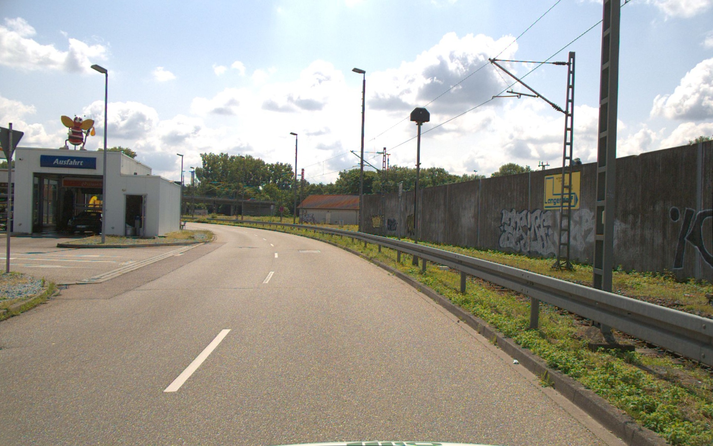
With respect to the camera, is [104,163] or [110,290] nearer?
[110,290]

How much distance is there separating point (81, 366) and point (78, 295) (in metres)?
6.25

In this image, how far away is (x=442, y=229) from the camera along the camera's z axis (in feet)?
139

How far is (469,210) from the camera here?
37.2 m

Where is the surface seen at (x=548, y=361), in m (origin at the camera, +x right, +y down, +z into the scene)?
(1.86, 1.36, 5.99)

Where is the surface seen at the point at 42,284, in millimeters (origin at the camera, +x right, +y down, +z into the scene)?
(-6783, 1315, 12717)

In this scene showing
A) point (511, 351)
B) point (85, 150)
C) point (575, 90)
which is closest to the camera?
point (511, 351)

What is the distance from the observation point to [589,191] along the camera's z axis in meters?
24.7

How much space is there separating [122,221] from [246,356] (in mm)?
29289

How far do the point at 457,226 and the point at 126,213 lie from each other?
20.3 meters

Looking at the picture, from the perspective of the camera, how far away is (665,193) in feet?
64.2

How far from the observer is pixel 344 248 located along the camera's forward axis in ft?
99.4

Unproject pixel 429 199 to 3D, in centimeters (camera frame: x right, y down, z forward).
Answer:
(511, -146, 4528)

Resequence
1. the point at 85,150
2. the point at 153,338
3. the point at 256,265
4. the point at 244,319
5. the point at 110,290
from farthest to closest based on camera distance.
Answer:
the point at 85,150
the point at 256,265
the point at 110,290
the point at 244,319
the point at 153,338

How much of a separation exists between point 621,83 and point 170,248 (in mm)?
24259

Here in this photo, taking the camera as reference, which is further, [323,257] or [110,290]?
[323,257]

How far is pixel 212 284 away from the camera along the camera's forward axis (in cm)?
1399

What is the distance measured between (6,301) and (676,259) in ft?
59.7

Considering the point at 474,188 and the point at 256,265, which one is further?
the point at 474,188

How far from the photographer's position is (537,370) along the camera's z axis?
6286 millimetres

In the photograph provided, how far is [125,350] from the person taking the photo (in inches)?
273

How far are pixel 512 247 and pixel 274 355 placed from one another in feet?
85.4

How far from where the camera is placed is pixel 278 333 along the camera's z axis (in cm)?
801
